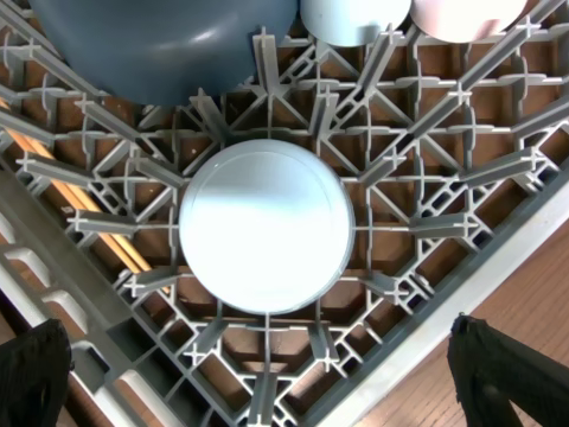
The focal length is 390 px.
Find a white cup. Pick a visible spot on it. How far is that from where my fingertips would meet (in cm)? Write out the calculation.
Where the fingertips would meet: pixel (250, 353), depth ≈ 9.5 cm
White cup: pixel (345, 23), depth ≈ 24.8 cm
Ahead = object depth − fingertip depth = 24.8 − 9.5 = 15.3 cm
Right of the fingertips ≈ 6.1 cm
Down from the fingertips ≈ -15.7 cm
Distance = √(ahead² + right² + down²) = √(15.3² + 6.1² + (-15.7)²) = 22.8 cm
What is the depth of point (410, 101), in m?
0.29
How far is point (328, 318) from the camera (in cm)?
30.1
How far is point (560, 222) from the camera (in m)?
0.26
